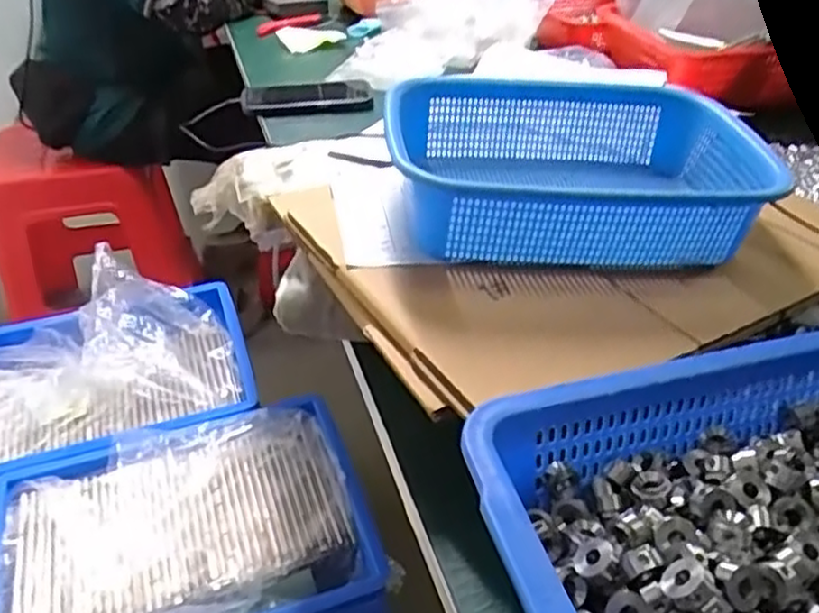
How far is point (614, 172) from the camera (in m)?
0.523
